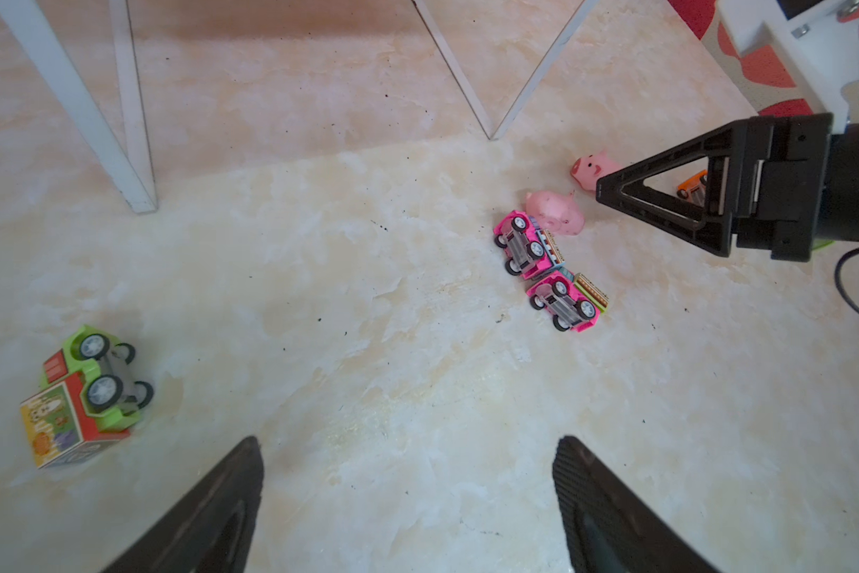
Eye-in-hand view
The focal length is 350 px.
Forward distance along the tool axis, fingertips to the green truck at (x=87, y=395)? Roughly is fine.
The green truck at (x=87, y=395) is 2 inches ahead.

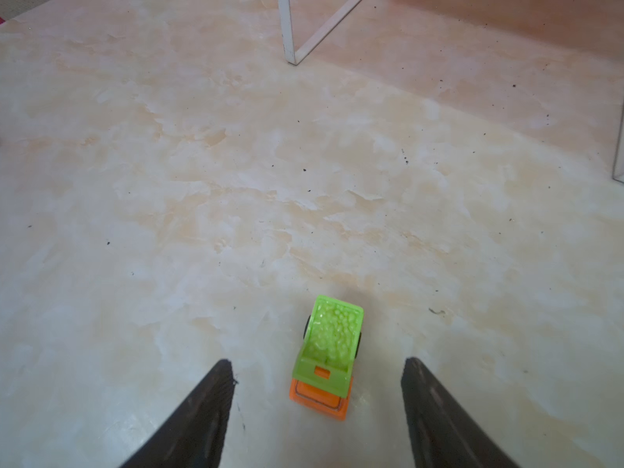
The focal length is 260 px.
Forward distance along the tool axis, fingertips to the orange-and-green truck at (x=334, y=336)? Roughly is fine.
The orange-and-green truck at (x=334, y=336) is 1 inch ahead.

